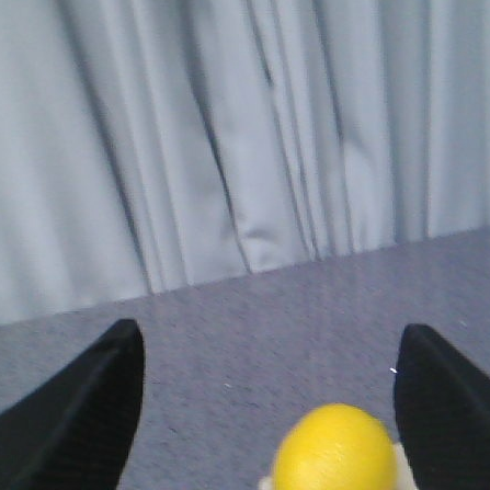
Query: vertical gripper-frame offset to the yellow lemon at (338, 448)?
A: down by 166 mm
B: up by 166 mm
Result: A
Query: How far ahead of the fingertips is the yellow lemon at (338, 448), measured along the gripper's pointing direction?
A: 247 mm
B: 143 mm
Result: B
Query: Is the gripper currently to the right of the yellow lemon at (338, 448), so that it must move left?
A: Yes
B: No
Result: B
